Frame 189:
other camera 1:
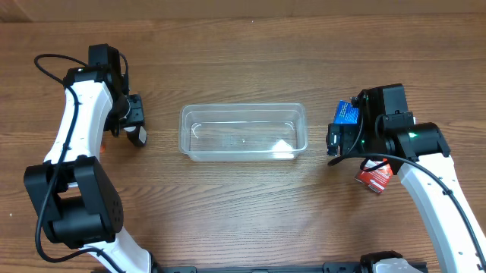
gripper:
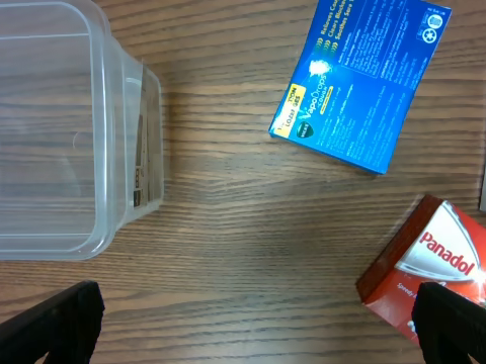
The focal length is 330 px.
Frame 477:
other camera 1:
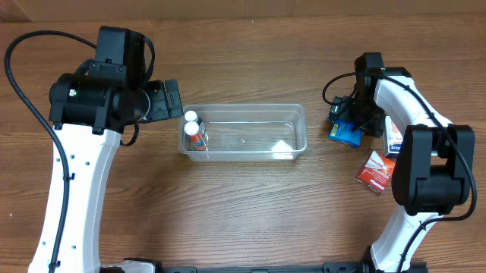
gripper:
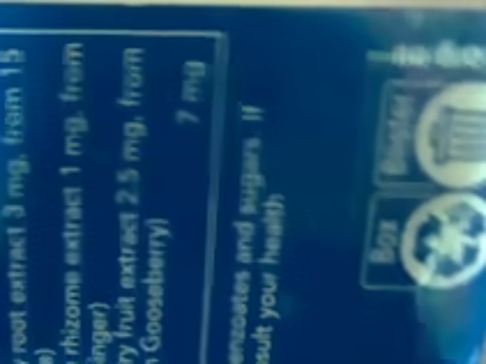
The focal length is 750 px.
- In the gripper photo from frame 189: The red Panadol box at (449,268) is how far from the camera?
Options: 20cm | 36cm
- 20cm
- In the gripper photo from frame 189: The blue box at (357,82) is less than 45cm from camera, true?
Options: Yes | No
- Yes
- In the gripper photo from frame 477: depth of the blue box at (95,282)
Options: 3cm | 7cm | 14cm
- 7cm
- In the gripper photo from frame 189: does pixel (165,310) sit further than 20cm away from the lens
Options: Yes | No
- Yes
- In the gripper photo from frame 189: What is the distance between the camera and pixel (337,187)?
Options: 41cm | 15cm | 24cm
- 24cm
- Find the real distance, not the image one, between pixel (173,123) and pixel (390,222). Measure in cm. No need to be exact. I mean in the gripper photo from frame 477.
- 2cm
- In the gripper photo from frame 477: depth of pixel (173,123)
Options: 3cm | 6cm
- 6cm
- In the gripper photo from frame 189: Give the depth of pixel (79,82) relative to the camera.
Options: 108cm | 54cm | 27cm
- 27cm
